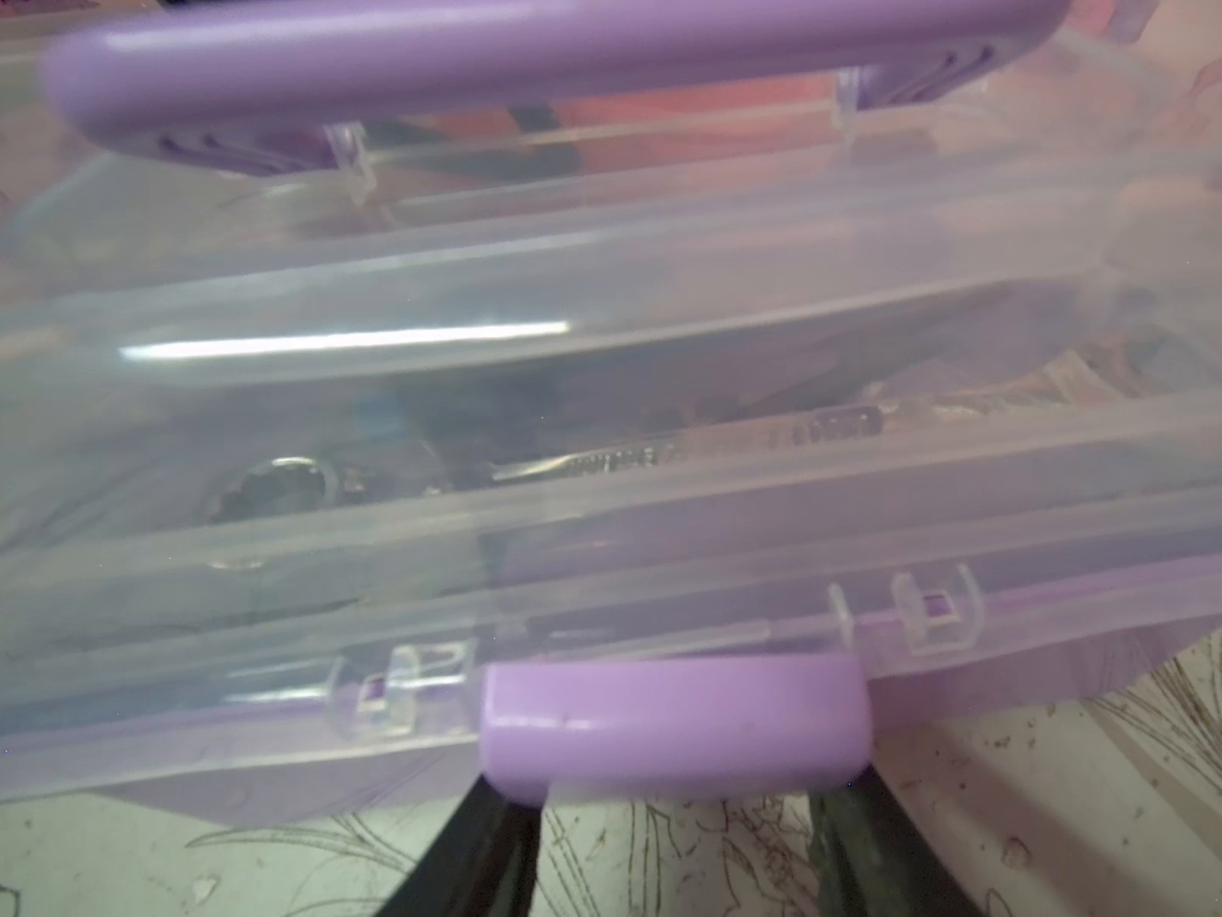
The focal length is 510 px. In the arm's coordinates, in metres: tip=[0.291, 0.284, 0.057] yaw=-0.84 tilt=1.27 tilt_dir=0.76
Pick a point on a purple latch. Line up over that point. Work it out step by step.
Purple latch: pixel (553, 727)
Spot straight below the gripper: (692, 813)
Offset right in the picture ≈ -0.012 m
Offset up in the picture ≈ -0.009 m (measured in the arm's xy plane; from this camera angle, the point appears above the landing spot)
Picture right, in the arm's axes = (cos(yaw), sin(yaw)) = (cos(-0.84), sin(-0.84)) = (0.667, -0.745)
Picture up, in the arm's axes = (-sin(yaw), cos(yaw)) = (0.745, 0.667)
Move = offset right * picture right + offset up * picture up = -0.012 * (0.667, -0.745) + (-0.009) * (0.745, 0.667) = (-0.015, 0.003) m
Target = tip + move = (0.291, 0.284) + (-0.015, 0.003) = (0.276, 0.287) m
Length of the move = sqrt((-0.015)^2 + 0.003^2) = 0.015 m
Lined up before the move (within 0.02 m)? 0.015 < 0.02, so yes
